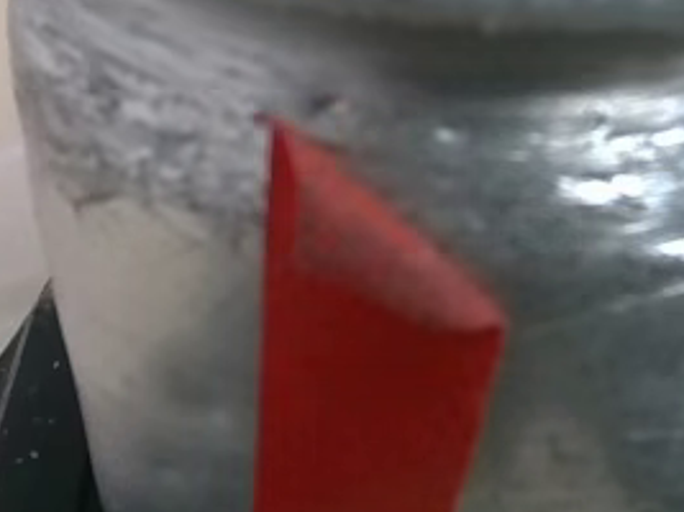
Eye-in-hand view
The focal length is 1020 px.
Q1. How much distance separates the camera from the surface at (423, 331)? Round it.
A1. 6cm.

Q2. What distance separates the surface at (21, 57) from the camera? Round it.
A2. 6cm.

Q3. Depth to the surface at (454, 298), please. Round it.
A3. 6cm.

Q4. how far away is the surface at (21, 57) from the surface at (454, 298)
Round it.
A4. 3cm.

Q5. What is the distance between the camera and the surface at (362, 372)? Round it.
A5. 6cm.

